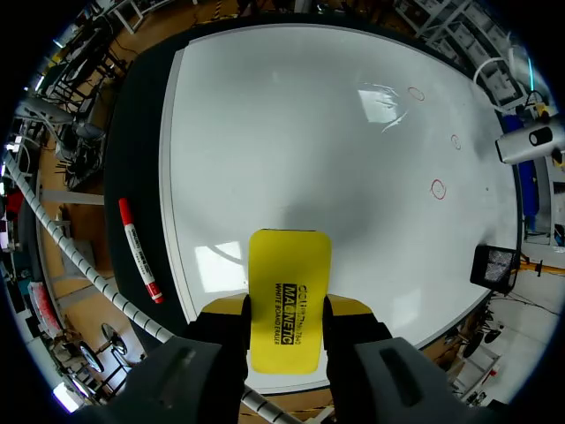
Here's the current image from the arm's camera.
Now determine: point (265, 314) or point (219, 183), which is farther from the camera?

Farther: point (219, 183)

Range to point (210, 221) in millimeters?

Looks like 183 millimetres.

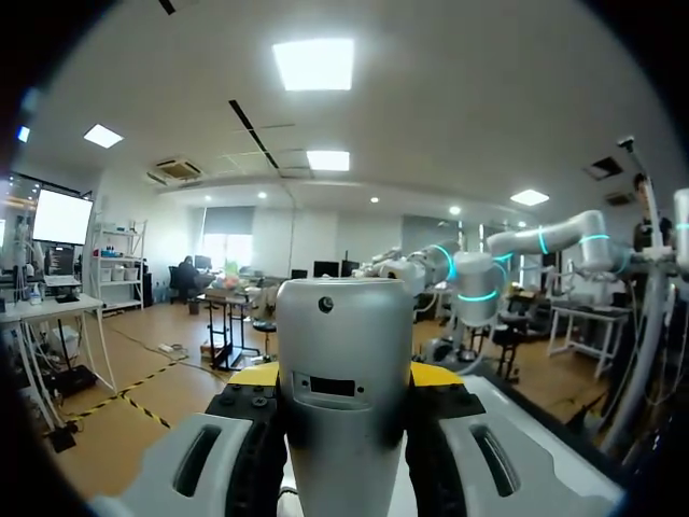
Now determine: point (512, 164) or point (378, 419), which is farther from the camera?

Farther: point (512, 164)

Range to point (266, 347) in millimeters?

Looks like 2543 millimetres.

